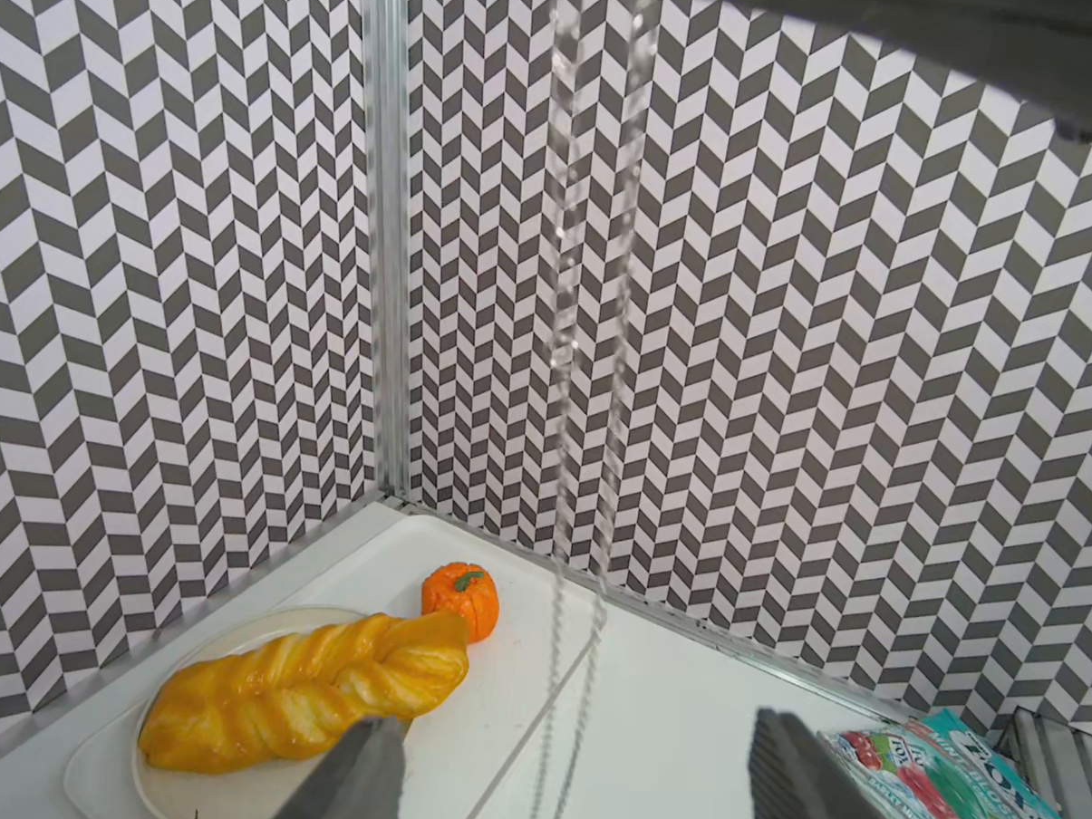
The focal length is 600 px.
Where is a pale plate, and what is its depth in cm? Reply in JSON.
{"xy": [178, 794], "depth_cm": 41.7}
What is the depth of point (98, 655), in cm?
49.8
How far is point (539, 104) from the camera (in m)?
0.56
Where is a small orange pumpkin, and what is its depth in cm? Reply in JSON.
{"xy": [463, 604], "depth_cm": 52.8}
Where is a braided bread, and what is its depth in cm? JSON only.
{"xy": [309, 690], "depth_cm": 43.9}
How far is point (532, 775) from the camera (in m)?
0.46
